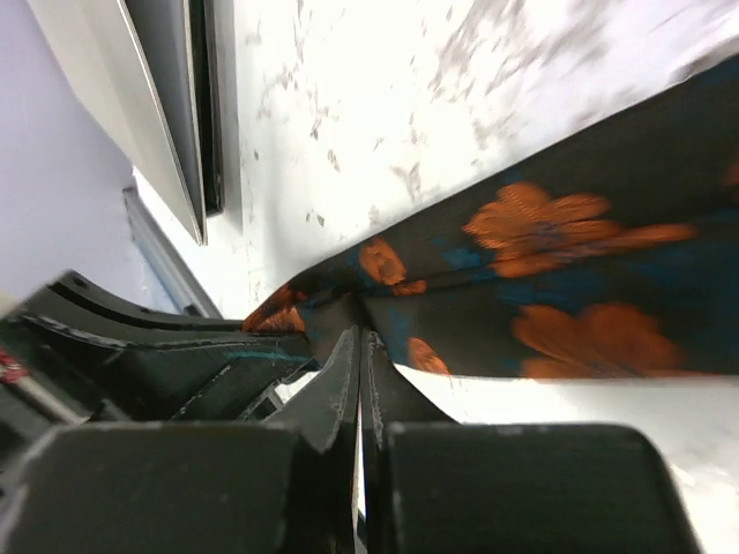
Between point (129, 69) and point (663, 229), the one that lies farther from the camera is point (129, 69).
Of point (437, 381) and point (729, 405), the shallower in depth is point (729, 405).
In this image, the depth of point (259, 124) is roughly 23.2 cm.
Out of point (401, 142) and point (237, 525), the one further from the camera is point (401, 142).
